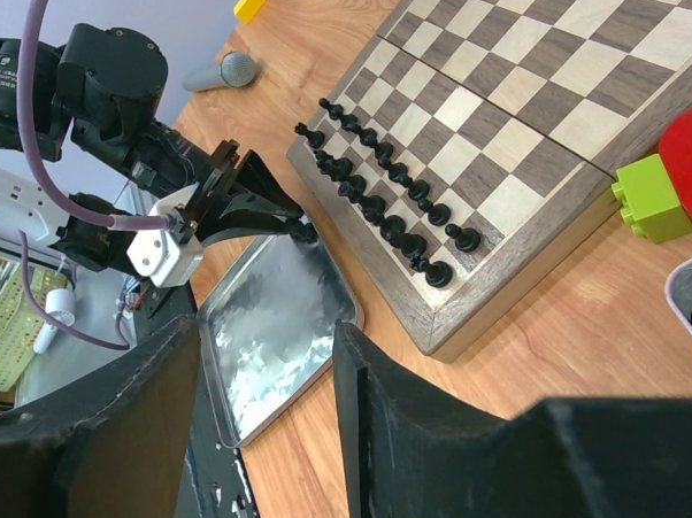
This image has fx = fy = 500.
Prompt: left/right distance from the fingertips to the green block near x=652, y=214
Use a full sentence.
Response: For the fingers to line up with the green block near x=652, y=214, the hand should shift 18.1 centimetres to the right.

Prompt: lateral offset of the board near x=520, y=91 from the gripper fingers? Use a full sentence.
Response: I need to move sideways to line up with the board near x=520, y=91, and the move is 15.9 centimetres to the right.

Prompt: What is the distance that the fingertips are from the silver tray near x=279, y=300? Use a full sentence.
Response: The silver tray near x=279, y=300 is located 32.2 centimetres from the end effector's fingertips.

Prompt: Along the gripper's pointing direction, would the board near x=520, y=91 lie beyond a 11 centimetres advance?
Response: Yes

Prompt: fingertips to the green block near x=652, y=214, forward component along the tool axis only? Use a full sentence.
Response: The approach-axis offset between the TCP and the green block near x=652, y=214 is 8.8 centimetres.

